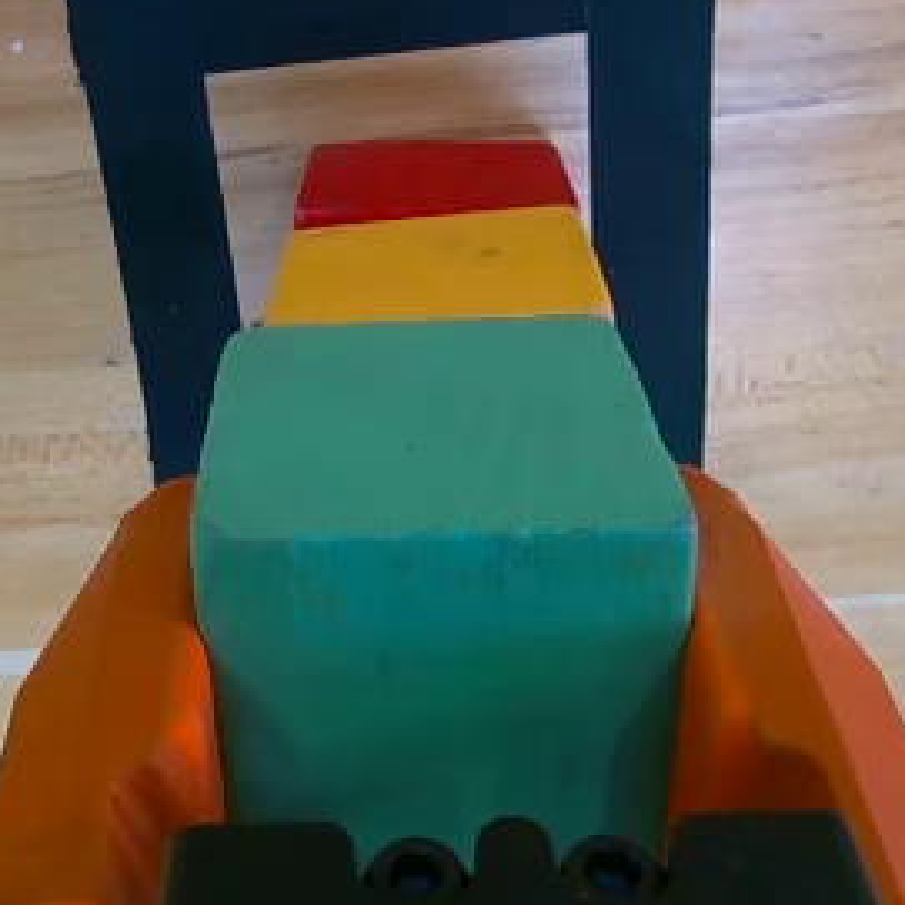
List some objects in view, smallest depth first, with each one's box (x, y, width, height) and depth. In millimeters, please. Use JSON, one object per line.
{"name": "yellow block", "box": [267, 207, 344, 117], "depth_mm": 163}
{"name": "red block", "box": [294, 140, 284, 90], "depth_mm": 200}

